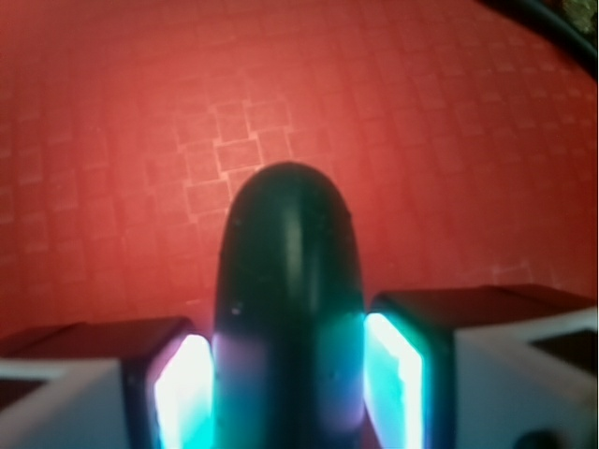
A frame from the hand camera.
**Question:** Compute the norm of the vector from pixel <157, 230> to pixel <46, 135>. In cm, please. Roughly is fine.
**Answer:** 3

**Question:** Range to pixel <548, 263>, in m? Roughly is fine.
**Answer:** 0.07

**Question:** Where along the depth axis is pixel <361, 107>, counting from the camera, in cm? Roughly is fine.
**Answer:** 7

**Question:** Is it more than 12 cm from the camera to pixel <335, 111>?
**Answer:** no

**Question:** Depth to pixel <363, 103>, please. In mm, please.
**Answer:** 71

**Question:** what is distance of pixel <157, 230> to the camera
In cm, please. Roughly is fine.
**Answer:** 6

